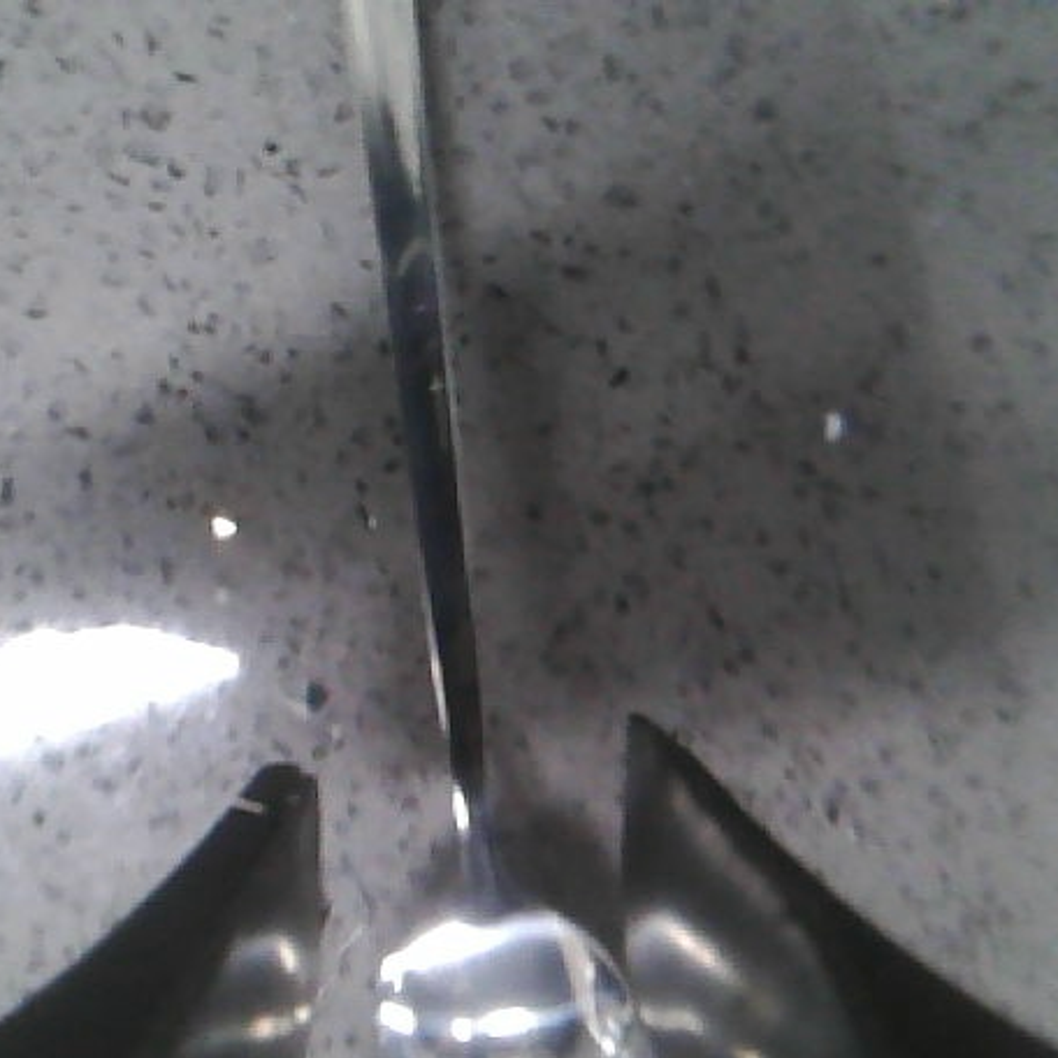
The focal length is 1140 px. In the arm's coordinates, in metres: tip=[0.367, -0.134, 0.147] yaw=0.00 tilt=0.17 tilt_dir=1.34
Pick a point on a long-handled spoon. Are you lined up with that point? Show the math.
Long-handled spoon: at (416, 416)
Going straight down, the gripper lands at: (473, 727)
Error right in the picture ≈ -0.006 m
Error up in the picture ≈ 0.041 m
Picture right, in the arm's axes = (cos(yaw), sin(yaw)) = (cos(0.00), sin(0.00)) = (1.000, 0.000)
Picture up, in the arm's axes = (-sin(yaw), cos(yaw)) = (0.000, 1.000)
Move = error right × picture right + error up × picture up = -0.006 × (1.000, 0.000) + 0.041 × (0.000, 1.000) = (-0.006, 0.041) m
Target = tip + move = (0.367, -0.134) + (-0.006, 0.041) = (0.361, -0.093) m
Distance to move = √((-0.006)² + 0.041²) = 0.041 m
Lined up (within 0.02 m)? 0.041 ≥ 0.02, so no
